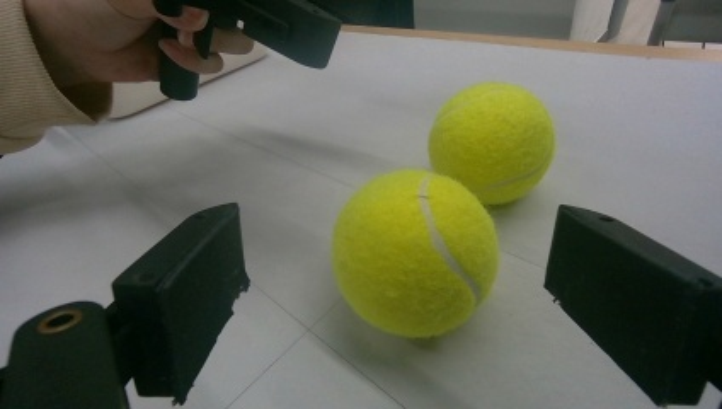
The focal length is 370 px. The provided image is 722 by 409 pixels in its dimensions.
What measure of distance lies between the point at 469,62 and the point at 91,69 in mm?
341

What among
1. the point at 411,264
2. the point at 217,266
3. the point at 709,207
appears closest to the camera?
the point at 217,266

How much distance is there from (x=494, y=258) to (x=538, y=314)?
0.046 meters

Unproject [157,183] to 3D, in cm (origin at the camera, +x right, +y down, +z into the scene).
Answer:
(-16.1, -1.7, 29.2)

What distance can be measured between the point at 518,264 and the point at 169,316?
0.529 feet

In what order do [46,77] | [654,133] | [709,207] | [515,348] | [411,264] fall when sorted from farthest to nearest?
1. [654,133]
2. [46,77]
3. [709,207]
4. [515,348]
5. [411,264]

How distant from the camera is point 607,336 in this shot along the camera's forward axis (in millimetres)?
71

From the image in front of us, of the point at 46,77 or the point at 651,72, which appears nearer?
the point at 46,77

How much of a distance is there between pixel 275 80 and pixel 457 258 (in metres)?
0.383

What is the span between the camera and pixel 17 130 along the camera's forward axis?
24.2 centimetres

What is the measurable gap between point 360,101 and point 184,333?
319 mm

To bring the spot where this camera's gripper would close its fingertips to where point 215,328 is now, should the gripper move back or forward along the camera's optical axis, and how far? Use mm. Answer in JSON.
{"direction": "back", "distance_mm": 32}

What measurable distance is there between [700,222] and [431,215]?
0.159 meters

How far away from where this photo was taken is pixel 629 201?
20.4 centimetres

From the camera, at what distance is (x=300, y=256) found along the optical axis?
0.677ft

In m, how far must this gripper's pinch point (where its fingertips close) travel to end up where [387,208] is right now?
0.018

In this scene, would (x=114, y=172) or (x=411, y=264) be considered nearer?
(x=411, y=264)

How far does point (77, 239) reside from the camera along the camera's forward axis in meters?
0.247

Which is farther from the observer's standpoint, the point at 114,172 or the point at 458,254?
the point at 114,172

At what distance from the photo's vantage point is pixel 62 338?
56mm

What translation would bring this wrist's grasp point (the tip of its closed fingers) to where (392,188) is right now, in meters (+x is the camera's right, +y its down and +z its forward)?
(0.003, -0.012, 0.024)

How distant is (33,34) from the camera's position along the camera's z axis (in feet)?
0.737

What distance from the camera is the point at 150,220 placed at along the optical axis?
0.832ft

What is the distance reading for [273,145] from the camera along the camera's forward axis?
31.3 cm

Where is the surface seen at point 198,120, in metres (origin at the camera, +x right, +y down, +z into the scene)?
(-0.166, -0.086, 0.379)

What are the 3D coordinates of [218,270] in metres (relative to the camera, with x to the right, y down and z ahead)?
(-0.031, 0.015, 0.081)

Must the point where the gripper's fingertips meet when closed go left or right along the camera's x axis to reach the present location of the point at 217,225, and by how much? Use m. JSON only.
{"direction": "left", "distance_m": 0.041}
